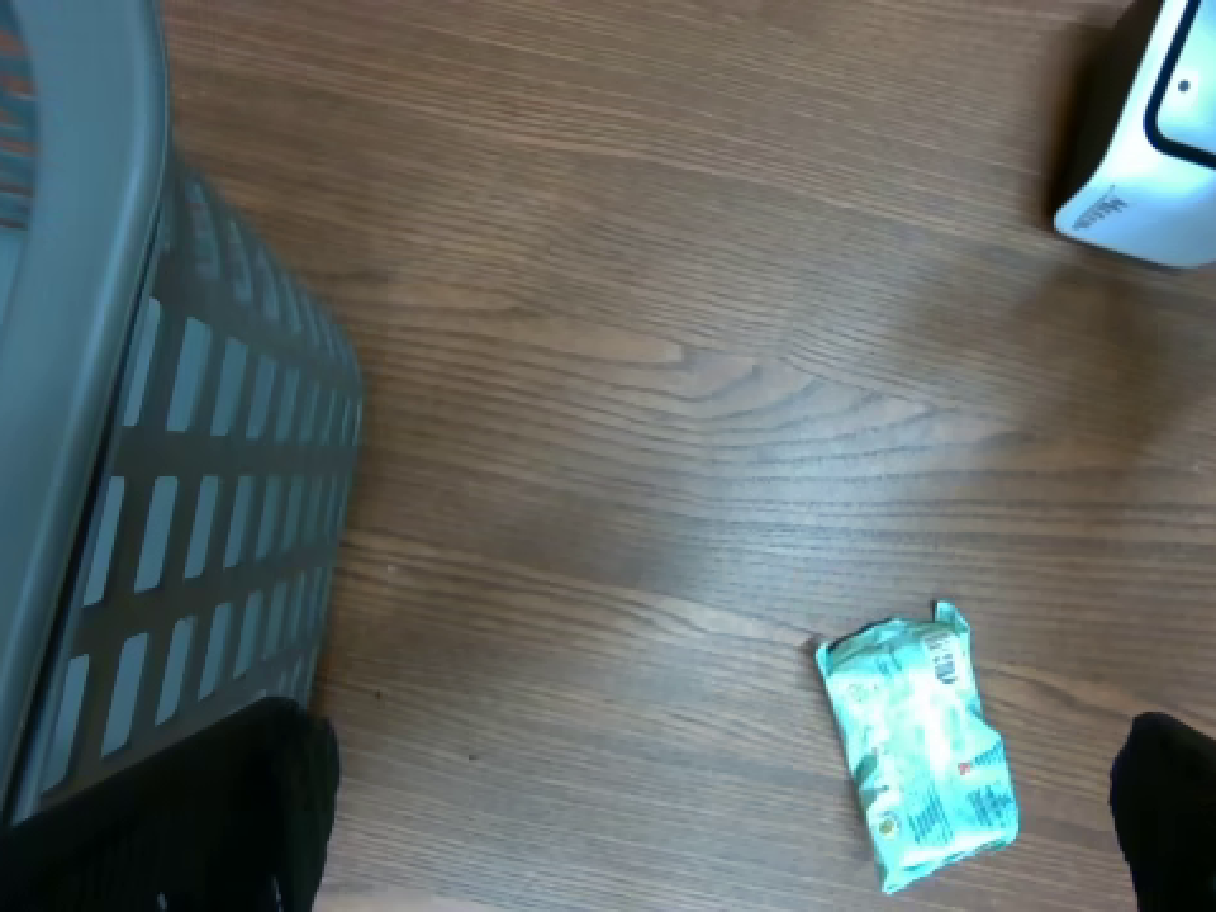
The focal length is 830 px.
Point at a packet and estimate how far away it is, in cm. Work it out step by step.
Position in the image: (923, 746)
Edges: (887, 621), (955, 860)
Size in the image = √((955 − 887)² + (860 − 621)²) = 248 px
True size ≈ 11.3 cm
Depth = focal length × true size ÷ size in the image = 830 × 11.3 ÷ 248 = 37.8 cm
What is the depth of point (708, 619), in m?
0.41
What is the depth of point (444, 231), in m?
0.40
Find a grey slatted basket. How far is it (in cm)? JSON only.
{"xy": [49, 353], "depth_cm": 13.3}
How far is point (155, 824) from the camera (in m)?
0.07
